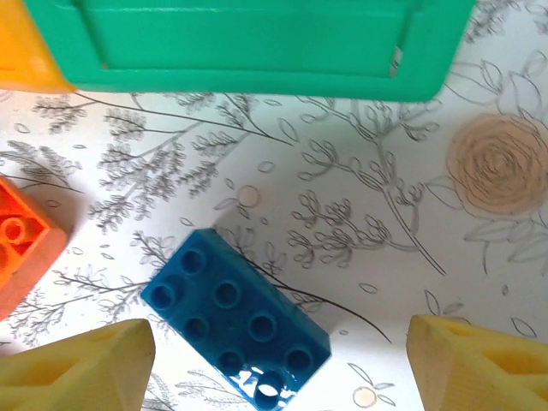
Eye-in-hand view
From the camera's view, can you rule out the red-orange lego seen at (32, 241) being to the right of the blue brick seen at (225, 308)? Answer: yes
A horizontal line sweeps up the photo from the bottom edge. Which of the blue brick seen at (225, 308) or the red-orange lego seen at (32, 241) does it touch first? Answer: the blue brick
After mirroring the image horizontally, which of the two has the smaller x coordinate, the blue brick seen at (225, 308) or the red-orange lego seen at (32, 241)? Answer: the blue brick
Using top-left origin pixel coordinates, which of the blue brick seen at (225, 308) or the red-orange lego seen at (32, 241) has the minimum vertical coordinate? Answer: the red-orange lego
